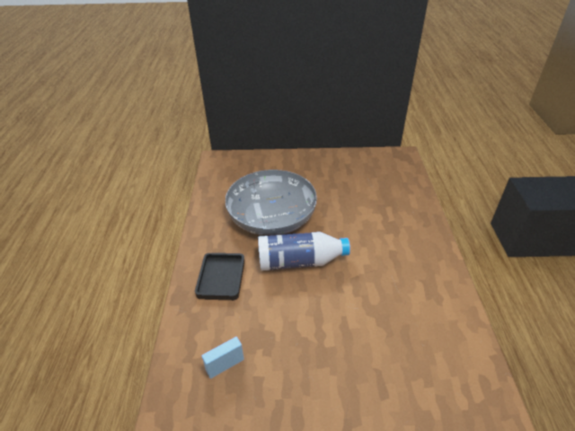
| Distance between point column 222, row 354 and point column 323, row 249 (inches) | 9.3 inches |
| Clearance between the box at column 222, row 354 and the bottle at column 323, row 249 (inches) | 5.6 inches |
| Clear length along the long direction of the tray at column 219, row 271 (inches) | 3.3 inches |
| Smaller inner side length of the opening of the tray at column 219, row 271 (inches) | 2.5 inches |
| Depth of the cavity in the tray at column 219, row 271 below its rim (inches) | 0.3 inches |
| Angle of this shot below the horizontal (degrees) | 42 deg |
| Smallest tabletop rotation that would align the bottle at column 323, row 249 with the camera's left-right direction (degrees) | 5 deg |
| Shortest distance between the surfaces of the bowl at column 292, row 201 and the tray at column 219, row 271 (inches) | 1.8 inches |
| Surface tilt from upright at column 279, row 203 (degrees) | 90 deg |
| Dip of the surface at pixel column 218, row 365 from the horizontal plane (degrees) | 90 deg |
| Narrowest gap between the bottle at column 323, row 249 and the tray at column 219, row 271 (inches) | 1.1 inches |
